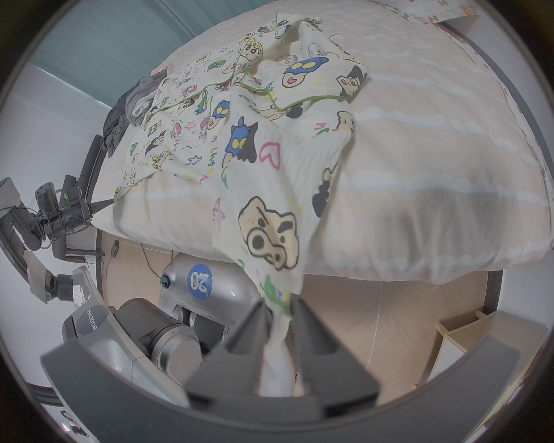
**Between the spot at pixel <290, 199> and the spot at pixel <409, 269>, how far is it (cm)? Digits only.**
13.3

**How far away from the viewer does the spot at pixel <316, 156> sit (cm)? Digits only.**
10.5

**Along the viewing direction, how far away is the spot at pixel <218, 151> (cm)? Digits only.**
15.7

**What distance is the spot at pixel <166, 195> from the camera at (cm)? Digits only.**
20.0

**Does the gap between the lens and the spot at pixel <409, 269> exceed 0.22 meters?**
no

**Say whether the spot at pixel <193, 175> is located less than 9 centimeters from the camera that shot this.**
no

